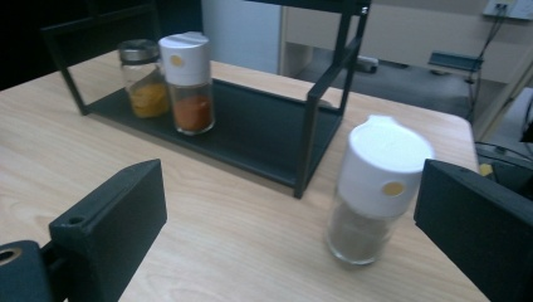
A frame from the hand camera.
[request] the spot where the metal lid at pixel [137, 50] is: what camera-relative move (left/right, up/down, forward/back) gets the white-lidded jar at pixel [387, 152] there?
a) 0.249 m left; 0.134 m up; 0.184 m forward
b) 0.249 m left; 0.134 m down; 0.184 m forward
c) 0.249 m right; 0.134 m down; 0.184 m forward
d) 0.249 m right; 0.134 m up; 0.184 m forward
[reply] a) 0.249 m left; 0.134 m up; 0.184 m forward
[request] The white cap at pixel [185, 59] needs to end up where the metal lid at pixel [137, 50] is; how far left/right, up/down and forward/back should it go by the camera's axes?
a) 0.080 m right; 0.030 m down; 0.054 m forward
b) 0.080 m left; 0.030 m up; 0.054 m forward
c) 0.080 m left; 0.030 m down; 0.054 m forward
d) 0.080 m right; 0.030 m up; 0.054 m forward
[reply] b) 0.080 m left; 0.030 m up; 0.054 m forward
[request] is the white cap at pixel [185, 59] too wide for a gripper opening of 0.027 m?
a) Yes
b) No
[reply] a) Yes
